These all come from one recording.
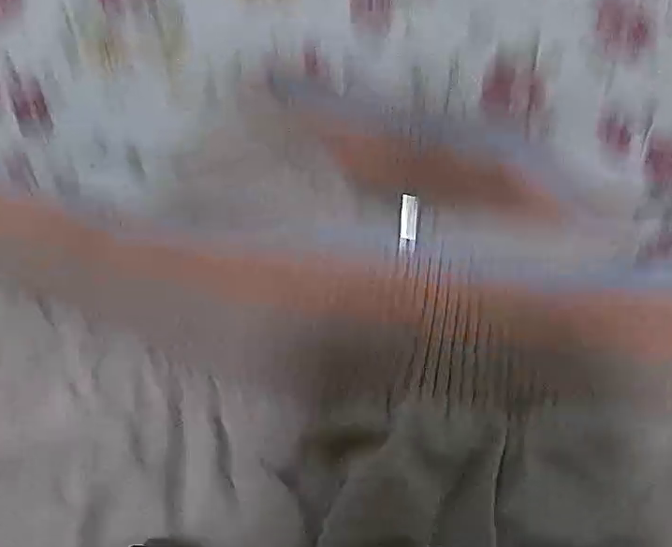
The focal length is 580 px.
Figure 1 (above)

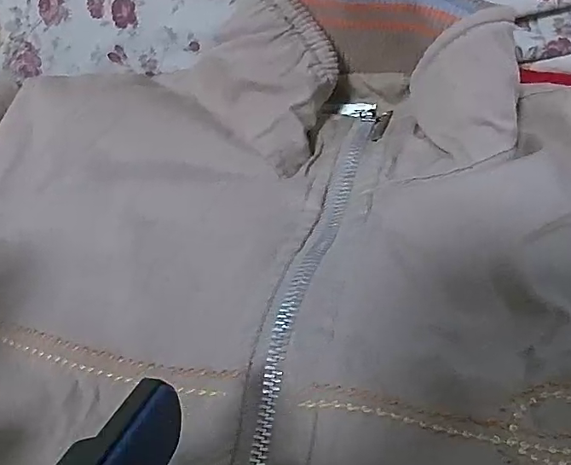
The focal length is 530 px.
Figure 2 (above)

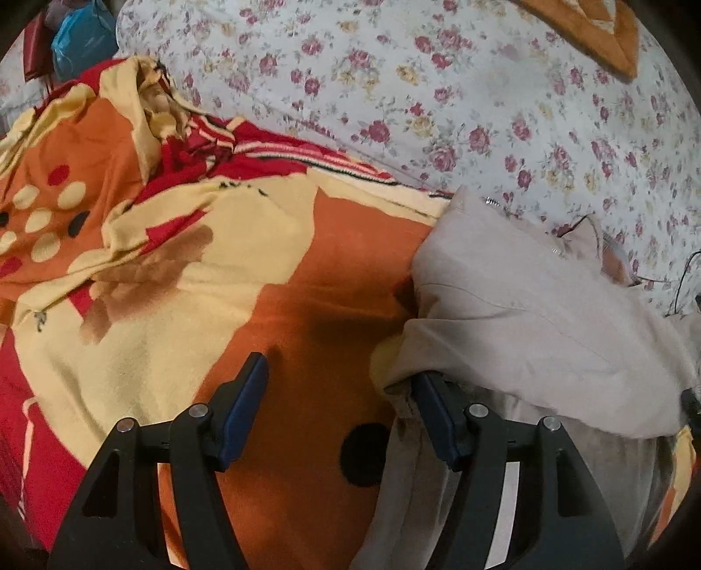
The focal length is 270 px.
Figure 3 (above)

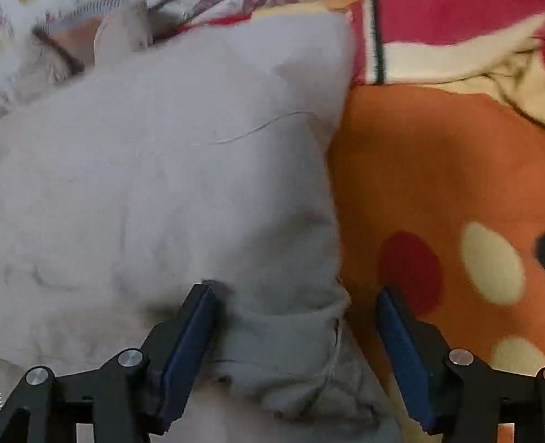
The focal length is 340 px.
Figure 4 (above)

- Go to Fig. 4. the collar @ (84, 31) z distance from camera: 22.6 centimetres
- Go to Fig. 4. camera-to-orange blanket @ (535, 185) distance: 13.2 centimetres
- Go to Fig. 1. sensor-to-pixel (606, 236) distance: 16.2 centimetres
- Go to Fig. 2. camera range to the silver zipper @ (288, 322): 17.3 centimetres
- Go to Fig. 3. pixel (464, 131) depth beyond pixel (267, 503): 14.3 centimetres
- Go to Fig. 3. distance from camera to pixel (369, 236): 20.4 centimetres
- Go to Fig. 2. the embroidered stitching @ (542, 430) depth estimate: 13.0 centimetres
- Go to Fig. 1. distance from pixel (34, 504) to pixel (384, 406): 8.5 centimetres
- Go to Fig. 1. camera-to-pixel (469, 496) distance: 11.3 centimetres
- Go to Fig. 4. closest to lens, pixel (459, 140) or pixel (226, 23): Pixel (459, 140)
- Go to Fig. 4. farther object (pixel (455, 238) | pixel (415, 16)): Pixel (415, 16)
